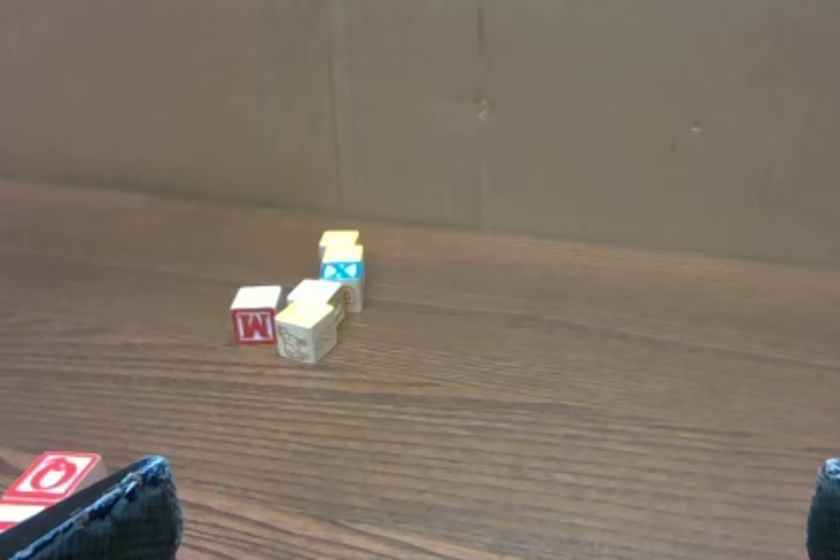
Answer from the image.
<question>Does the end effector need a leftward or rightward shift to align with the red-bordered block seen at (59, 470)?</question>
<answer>left</answer>
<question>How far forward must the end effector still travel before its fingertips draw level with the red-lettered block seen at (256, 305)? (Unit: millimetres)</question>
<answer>324</answer>
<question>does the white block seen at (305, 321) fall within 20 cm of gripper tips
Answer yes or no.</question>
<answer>No.</answer>
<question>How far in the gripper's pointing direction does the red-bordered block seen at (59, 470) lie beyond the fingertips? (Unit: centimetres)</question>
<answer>16.4</answer>
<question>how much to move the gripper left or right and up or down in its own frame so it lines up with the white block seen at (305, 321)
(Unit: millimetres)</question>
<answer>left 125, down 149</answer>
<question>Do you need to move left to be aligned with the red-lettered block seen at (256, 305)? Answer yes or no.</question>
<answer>Yes.</answer>
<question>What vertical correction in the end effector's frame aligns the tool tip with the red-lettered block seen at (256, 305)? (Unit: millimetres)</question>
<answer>down 148</answer>
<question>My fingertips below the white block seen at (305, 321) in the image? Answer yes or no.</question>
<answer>Yes.</answer>
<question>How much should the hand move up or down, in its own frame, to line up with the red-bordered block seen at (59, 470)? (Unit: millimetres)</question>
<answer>down 150</answer>
